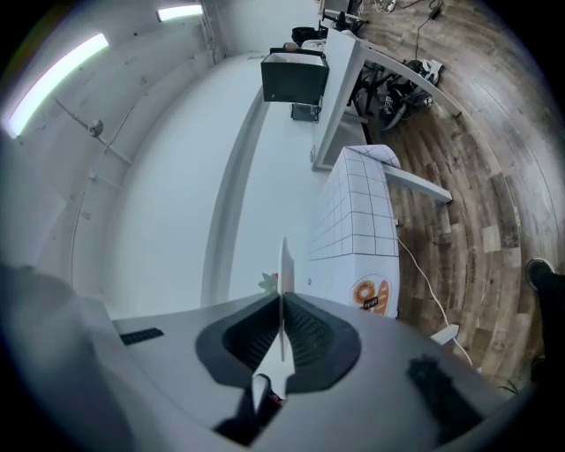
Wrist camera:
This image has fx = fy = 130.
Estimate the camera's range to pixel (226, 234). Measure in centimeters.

105.3 cm

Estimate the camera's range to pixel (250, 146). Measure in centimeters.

122.2 cm

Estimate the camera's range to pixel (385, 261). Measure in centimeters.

30.3 cm

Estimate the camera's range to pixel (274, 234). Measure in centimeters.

104.8 cm

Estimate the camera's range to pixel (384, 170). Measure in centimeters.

39.9 cm

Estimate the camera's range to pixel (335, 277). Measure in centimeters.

42.2 cm

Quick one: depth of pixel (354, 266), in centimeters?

31.7 cm

